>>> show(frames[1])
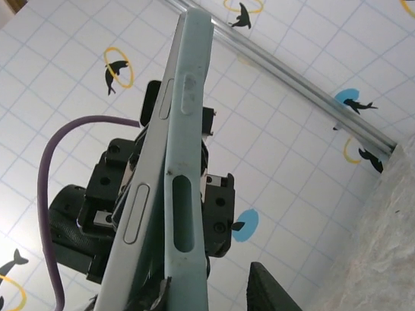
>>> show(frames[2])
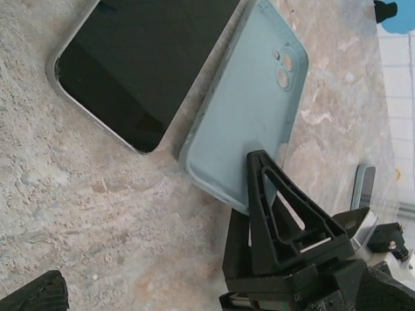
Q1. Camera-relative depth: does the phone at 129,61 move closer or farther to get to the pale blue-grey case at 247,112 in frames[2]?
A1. farther

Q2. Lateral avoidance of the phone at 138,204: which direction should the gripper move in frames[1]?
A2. right

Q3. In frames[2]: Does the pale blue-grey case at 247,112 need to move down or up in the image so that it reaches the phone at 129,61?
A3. up

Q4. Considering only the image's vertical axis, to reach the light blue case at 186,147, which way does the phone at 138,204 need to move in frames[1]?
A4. up

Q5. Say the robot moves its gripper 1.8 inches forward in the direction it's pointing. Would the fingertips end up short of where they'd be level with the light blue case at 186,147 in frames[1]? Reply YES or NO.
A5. NO

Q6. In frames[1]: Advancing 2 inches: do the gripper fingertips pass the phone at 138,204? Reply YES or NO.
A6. YES

